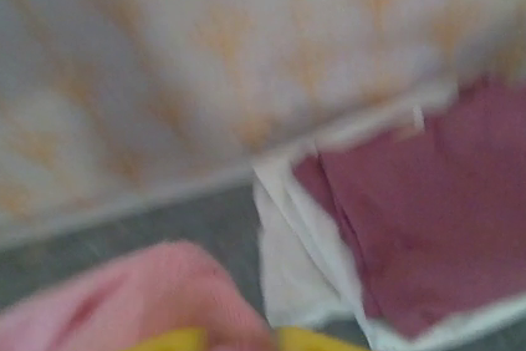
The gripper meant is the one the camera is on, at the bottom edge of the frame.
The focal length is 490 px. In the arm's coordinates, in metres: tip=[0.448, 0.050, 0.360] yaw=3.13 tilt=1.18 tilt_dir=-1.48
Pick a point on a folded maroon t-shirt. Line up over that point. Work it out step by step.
Folded maroon t-shirt: at (471, 196)
Where the gripper would land: below the image
Gap right in the image: about 0.133 m
Gap up in the image: about 0.213 m
Image right, in the arm's axes = (cos(yaw), sin(yaw)) = (cos(3.13), sin(3.13)) = (-1.000, 0.012)
Image up, in the arm's axes = (-sin(yaw), cos(yaw)) = (-0.012, -1.000)
Move = gap right * image right + gap up * image up = 0.133 * (-1.000, 0.012) + 0.213 * (-0.012, -1.000) = (-0.136, -0.211) m
Target = tip + move = (0.448, 0.050) + (-0.136, -0.211) = (0.312, -0.161) m
Length of the move = sqrt((-0.136)^2 + (-0.211)^2) = 0.251 m
Lined up already (within 0.02 m)? 0.251 >= 0.02, so no
